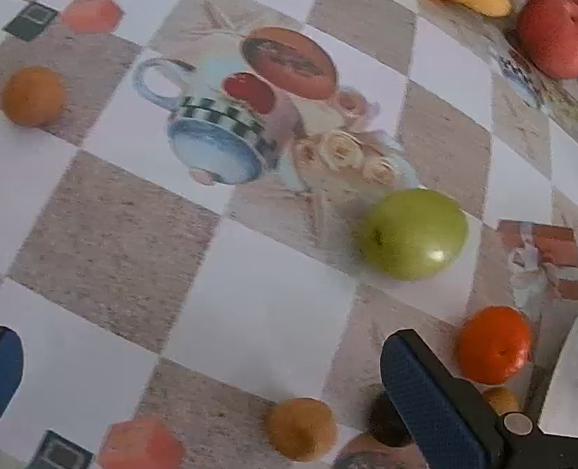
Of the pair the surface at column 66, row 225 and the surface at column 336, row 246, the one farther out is the surface at column 336, row 246.
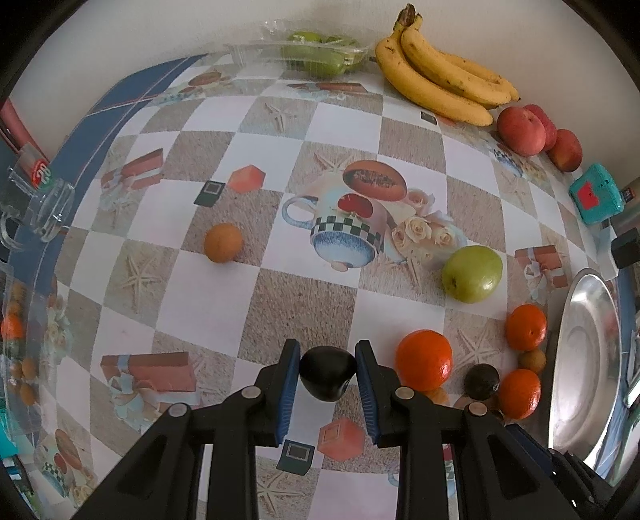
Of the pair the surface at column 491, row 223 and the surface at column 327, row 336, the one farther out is the surface at column 491, row 223.
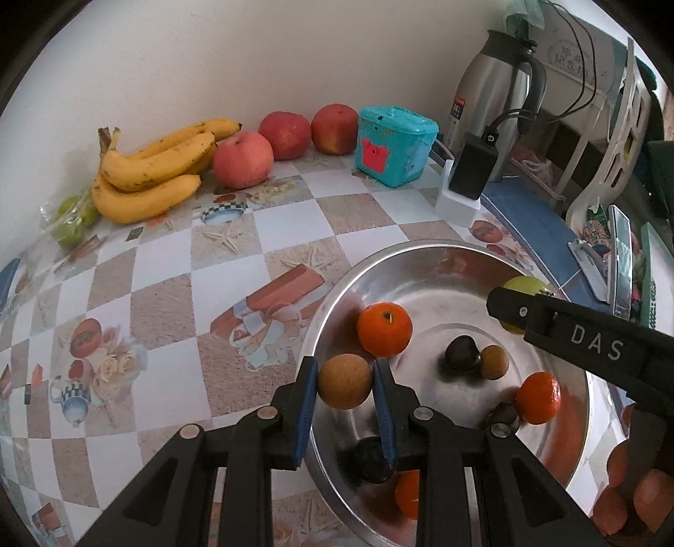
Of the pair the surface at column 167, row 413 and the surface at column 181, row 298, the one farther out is the surface at column 181, row 298.
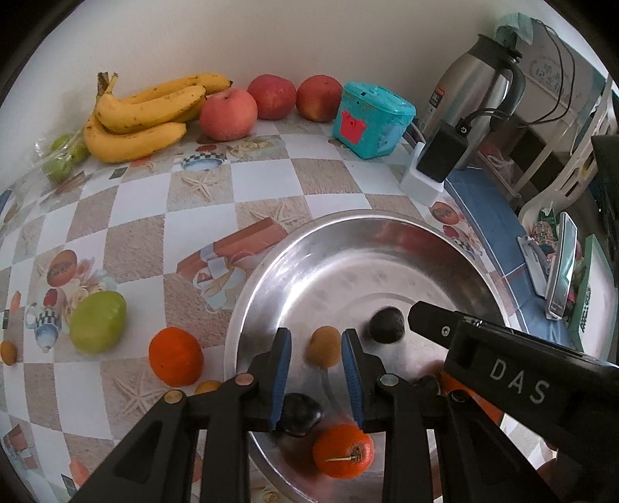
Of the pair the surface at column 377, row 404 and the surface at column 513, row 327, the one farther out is the surface at column 513, row 327.
